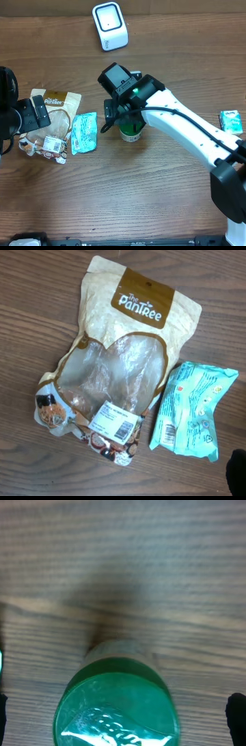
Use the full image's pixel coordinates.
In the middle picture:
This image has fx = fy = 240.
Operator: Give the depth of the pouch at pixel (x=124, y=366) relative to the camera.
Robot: 0.281 m
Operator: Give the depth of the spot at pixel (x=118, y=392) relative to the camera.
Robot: 0.281 m
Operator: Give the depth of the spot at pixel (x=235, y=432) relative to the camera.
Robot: 0.332 m
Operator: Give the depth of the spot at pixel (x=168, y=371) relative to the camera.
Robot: 0.305 m
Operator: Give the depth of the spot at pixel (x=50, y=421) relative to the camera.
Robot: 0.266 m
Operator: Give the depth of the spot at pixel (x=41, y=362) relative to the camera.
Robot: 0.299 m
